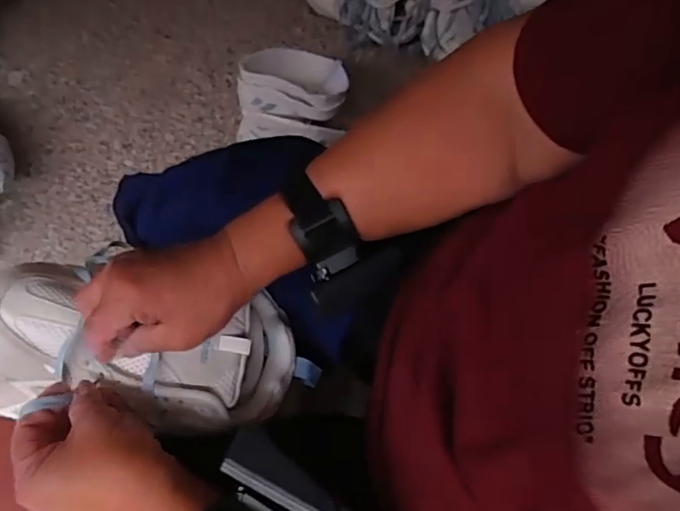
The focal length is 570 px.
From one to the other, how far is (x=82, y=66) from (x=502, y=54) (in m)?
0.959

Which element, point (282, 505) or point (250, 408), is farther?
point (250, 408)

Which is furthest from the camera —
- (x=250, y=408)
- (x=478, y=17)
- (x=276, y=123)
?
(x=478, y=17)

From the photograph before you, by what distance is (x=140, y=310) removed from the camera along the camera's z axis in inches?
12.93

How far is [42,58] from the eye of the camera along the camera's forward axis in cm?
105.4

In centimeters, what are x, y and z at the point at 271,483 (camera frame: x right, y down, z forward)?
(-3.9, 12.6, 30.5)

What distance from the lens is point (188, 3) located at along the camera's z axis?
109.8 centimetres

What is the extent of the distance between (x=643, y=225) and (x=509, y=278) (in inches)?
3.28

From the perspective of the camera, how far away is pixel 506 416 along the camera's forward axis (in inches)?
11.15

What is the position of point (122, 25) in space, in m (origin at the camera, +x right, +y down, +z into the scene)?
(-0.431, -0.448, 1.089)

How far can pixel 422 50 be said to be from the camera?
1021mm

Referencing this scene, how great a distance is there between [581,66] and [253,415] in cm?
30.1

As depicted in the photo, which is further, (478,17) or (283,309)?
(478,17)

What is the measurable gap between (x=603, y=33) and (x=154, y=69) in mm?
928

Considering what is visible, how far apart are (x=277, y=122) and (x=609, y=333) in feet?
2.213

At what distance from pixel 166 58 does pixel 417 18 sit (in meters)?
0.464

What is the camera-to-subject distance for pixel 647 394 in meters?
0.221

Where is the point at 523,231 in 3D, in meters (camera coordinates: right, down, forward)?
(0.092, -0.011, 0.305)

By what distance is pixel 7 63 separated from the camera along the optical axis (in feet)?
3.440

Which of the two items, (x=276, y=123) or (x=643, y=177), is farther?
(x=276, y=123)

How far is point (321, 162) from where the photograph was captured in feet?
1.182

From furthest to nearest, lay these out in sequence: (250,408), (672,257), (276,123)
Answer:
(276,123) > (250,408) > (672,257)

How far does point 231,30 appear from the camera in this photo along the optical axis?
109.0cm
